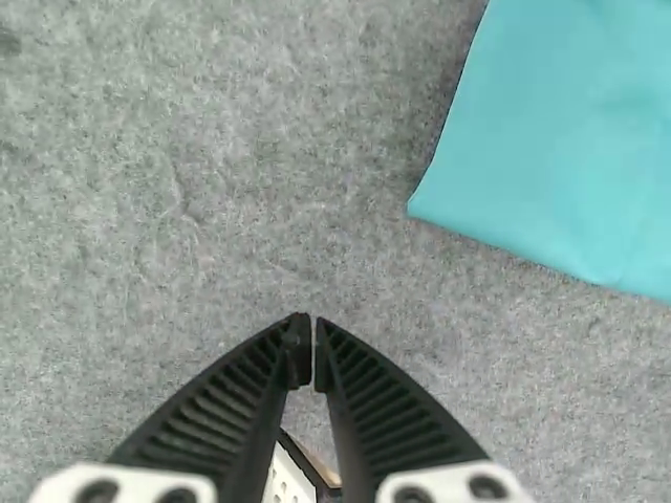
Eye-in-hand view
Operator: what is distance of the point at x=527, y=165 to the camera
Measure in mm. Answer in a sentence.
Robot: The estimated depth of the point at x=527, y=165 from the camera is 209 millimetres.
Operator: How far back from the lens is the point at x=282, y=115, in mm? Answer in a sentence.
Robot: The camera sees the point at x=282, y=115 at a depth of 228 millimetres.
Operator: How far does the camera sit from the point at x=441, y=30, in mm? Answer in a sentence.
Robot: Along the camera's viewing axis, the point at x=441, y=30 is 223 millimetres out.
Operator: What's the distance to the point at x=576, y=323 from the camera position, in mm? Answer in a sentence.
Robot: Relative to the camera, the point at x=576, y=323 sits at a depth of 263 millimetres.
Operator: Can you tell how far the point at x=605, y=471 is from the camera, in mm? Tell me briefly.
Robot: The scene depth at the point at x=605, y=471 is 286 millimetres.
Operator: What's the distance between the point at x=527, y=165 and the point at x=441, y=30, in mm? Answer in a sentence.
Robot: A string stretched from the point at x=527, y=165 to the point at x=441, y=30 would measure 75 millimetres.
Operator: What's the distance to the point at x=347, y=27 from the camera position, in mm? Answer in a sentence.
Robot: The distance from the camera to the point at x=347, y=27 is 220 millimetres.
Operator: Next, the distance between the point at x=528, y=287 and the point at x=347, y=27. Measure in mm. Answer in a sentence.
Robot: The point at x=528, y=287 and the point at x=347, y=27 are 162 millimetres apart.
